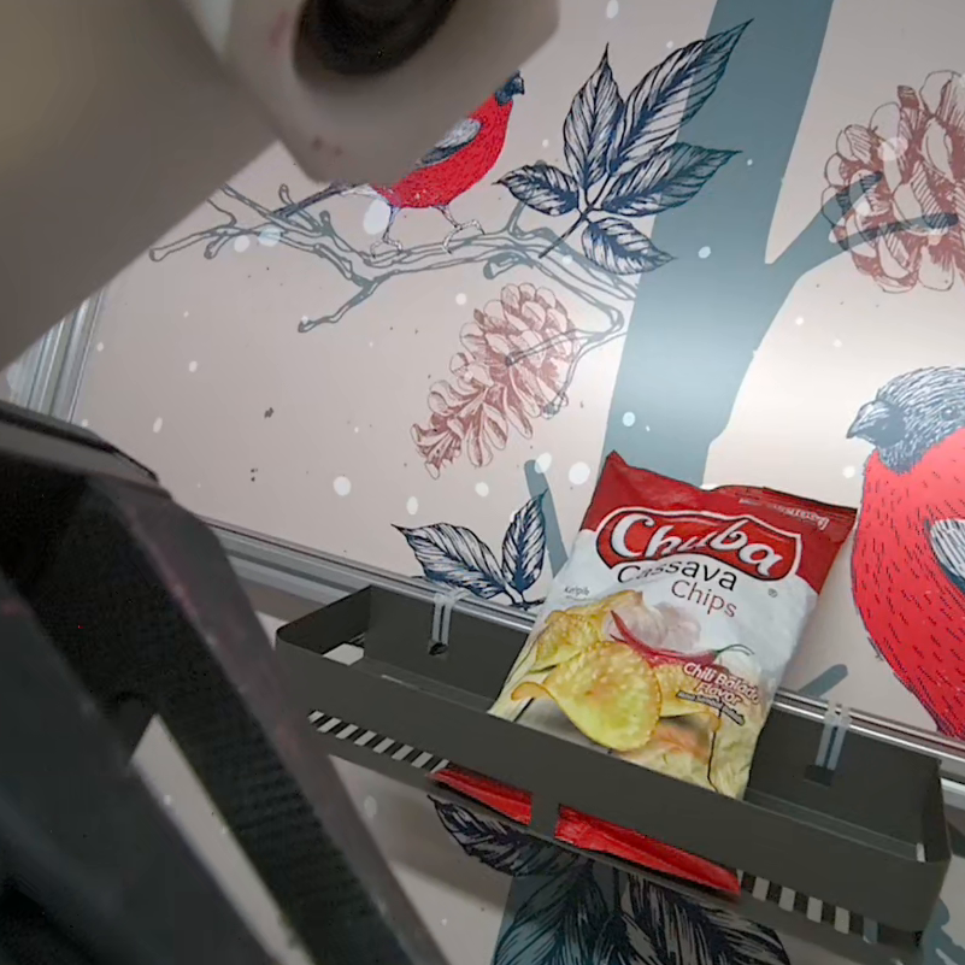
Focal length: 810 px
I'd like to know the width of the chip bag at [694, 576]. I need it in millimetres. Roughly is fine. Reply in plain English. I'd put it at 160 mm.
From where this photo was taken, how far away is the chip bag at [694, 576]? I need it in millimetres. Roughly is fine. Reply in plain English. It's 515 mm away.
